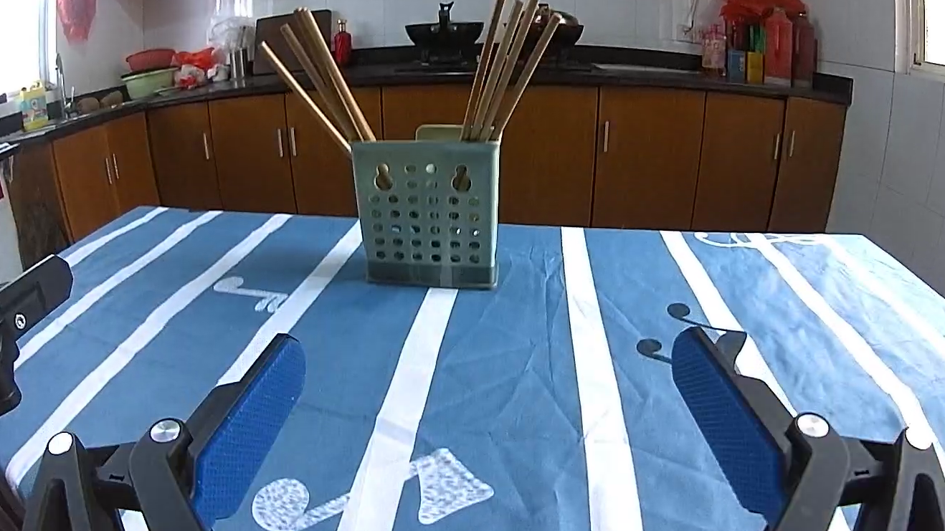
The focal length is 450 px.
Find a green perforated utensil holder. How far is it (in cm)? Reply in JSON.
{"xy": [424, 193], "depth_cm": 37.8}
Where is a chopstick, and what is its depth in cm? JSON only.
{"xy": [468, 115], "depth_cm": 35.0}
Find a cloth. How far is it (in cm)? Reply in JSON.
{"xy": [484, 484], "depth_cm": 20.9}
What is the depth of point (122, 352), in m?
0.269
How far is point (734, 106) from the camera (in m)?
1.422
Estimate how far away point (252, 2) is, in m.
1.841
